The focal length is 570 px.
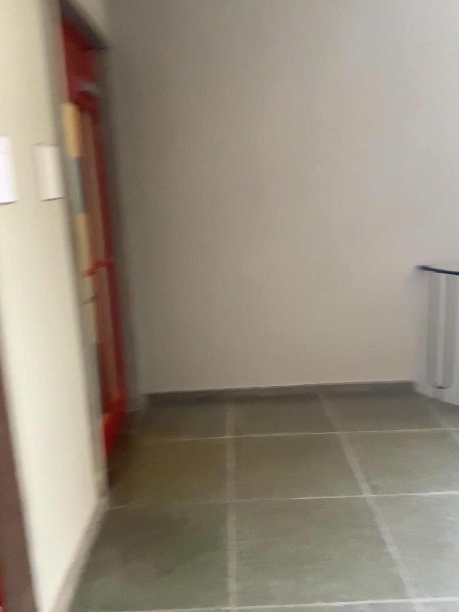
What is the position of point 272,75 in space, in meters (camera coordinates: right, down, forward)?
(0.28, -1.51, 3.75)

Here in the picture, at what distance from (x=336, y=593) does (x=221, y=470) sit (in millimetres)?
1086

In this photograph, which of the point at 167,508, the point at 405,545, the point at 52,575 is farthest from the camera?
the point at 167,508

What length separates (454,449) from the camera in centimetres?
322

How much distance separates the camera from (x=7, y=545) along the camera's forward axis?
70.1 inches

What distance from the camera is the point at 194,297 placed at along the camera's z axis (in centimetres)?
405

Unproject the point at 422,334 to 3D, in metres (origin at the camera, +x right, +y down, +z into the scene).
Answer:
(1.41, 0.21, 4.13)

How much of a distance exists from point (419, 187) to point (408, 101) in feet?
1.86

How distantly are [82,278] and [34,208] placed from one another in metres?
0.75

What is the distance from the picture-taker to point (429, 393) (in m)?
4.12

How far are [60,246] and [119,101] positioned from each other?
5.49 feet

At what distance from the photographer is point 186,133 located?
382cm

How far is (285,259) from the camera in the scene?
13.1ft

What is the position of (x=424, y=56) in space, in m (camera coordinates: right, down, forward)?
(1.28, -1.64, 3.73)

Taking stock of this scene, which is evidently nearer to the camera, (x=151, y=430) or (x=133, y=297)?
(x=151, y=430)

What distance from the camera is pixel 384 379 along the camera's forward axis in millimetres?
4195

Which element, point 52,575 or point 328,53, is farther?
point 328,53

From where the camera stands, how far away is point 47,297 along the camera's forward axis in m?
2.26

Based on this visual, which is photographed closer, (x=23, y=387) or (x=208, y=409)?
(x=23, y=387)

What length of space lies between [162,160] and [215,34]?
0.86m

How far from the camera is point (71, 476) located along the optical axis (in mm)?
2419

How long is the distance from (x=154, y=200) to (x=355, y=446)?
2073 millimetres

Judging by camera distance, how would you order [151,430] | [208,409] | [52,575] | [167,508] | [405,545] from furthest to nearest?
[208,409], [151,430], [167,508], [405,545], [52,575]
